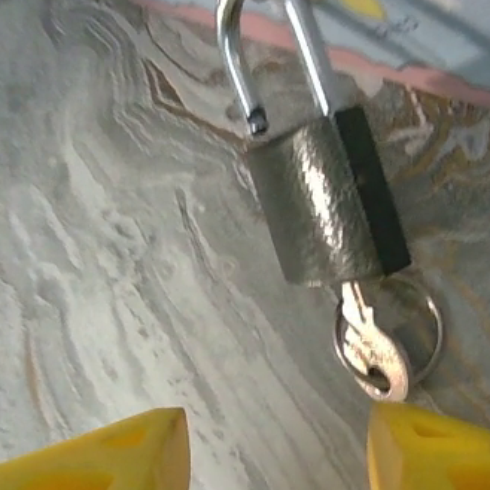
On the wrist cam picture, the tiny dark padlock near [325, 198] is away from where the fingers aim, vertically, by 3.3 cm up.
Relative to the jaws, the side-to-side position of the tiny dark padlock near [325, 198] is 0.8 cm to the right.
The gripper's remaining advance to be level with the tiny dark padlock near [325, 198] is 1.8 cm.
